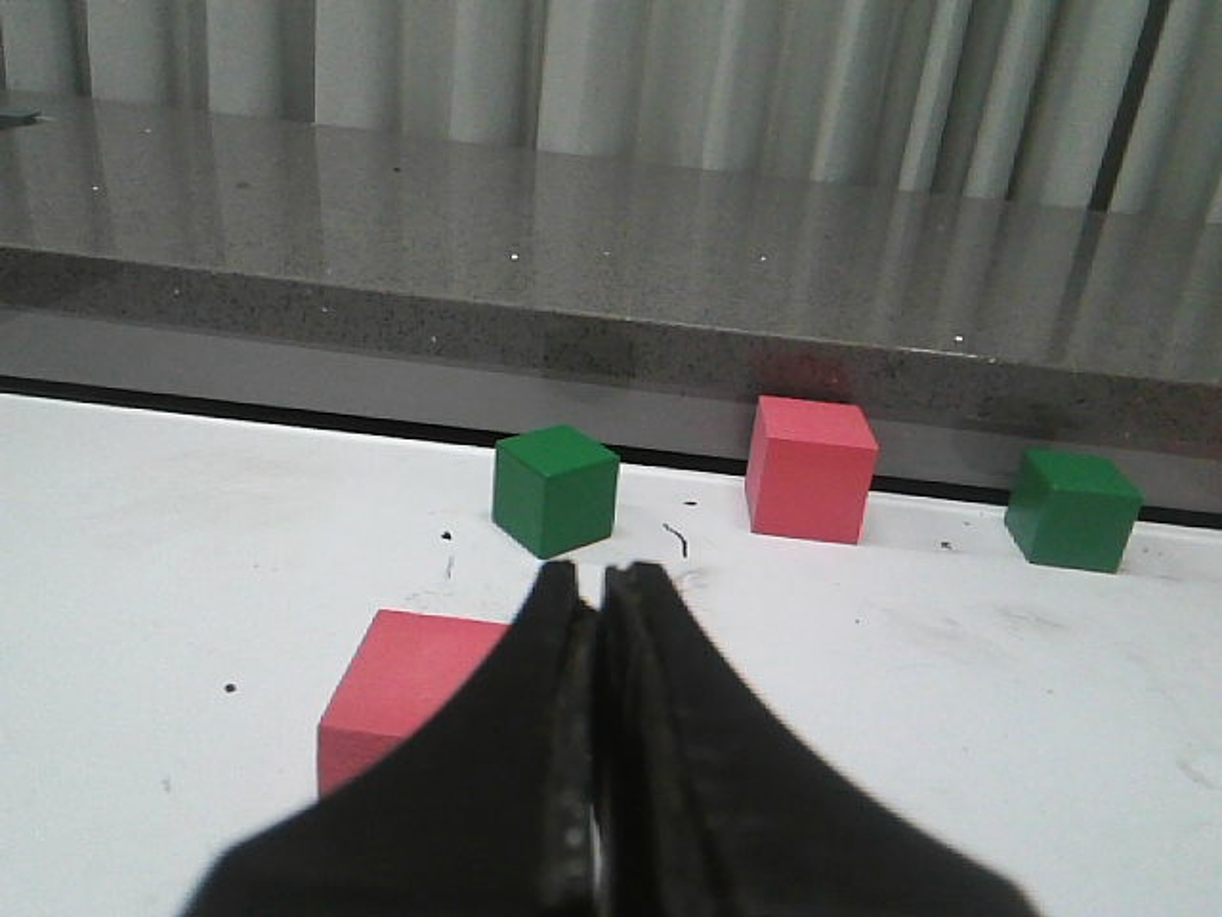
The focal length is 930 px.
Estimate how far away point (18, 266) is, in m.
0.575
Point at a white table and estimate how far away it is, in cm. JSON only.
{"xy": [155, 575], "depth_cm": 44.0}
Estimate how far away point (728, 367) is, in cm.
56.6
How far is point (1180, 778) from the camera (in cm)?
38.1
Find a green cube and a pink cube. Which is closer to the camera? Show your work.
Green cube: at (556, 488), depth ≈ 47.0 cm
Pink cube: at (392, 694), depth ≈ 29.4 cm
Depths: 29.4 < 47.0
Closer to the camera: pink cube
